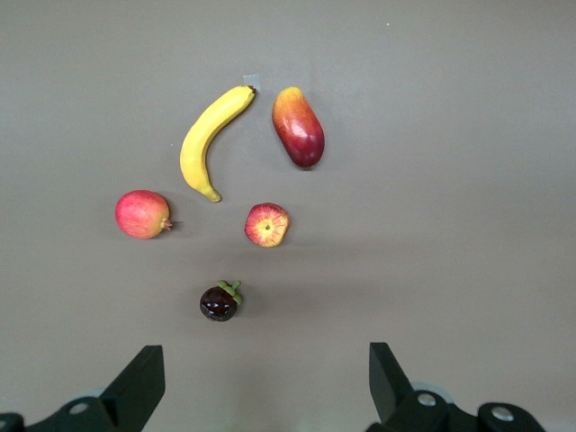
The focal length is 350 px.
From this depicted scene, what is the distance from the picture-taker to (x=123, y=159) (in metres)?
0.573

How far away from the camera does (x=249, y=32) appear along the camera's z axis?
535mm

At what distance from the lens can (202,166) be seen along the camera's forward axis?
1.799ft

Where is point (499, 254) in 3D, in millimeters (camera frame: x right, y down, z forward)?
(358, 59, 593)

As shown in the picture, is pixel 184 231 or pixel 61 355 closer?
pixel 184 231

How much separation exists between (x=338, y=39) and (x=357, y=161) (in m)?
0.191

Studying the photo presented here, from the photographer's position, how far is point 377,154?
56.7cm

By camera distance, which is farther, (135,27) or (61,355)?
(61,355)

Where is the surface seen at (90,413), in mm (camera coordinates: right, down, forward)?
(-58, 56, 101)

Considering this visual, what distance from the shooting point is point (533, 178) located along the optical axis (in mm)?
570

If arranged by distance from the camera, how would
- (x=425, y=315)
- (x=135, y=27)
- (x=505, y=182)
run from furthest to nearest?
1. (x=425, y=315)
2. (x=505, y=182)
3. (x=135, y=27)

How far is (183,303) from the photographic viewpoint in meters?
0.617

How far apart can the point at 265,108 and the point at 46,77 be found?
0.353 metres

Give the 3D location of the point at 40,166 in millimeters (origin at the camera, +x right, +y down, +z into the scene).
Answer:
(-418, -90, 576)

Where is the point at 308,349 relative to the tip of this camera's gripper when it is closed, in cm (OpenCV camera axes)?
(4.2, 17.2, 46.5)

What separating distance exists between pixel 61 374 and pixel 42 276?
0.630 feet

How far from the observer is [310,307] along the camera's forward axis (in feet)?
2.016

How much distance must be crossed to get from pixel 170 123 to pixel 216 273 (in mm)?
260

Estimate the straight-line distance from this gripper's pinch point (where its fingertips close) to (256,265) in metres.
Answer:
0.441

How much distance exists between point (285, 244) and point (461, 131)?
0.340 m

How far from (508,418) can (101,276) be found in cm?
65.1

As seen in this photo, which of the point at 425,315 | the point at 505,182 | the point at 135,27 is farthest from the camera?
the point at 425,315

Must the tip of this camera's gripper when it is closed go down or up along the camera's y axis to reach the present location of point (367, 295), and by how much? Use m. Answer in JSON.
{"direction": "down", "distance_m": 0.070}

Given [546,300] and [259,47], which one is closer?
[259,47]

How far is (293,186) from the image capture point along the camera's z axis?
0.579 meters

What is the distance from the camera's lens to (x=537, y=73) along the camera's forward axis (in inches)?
21.35

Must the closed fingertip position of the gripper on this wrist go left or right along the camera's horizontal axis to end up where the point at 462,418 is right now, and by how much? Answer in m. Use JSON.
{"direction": "right", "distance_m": 0.061}
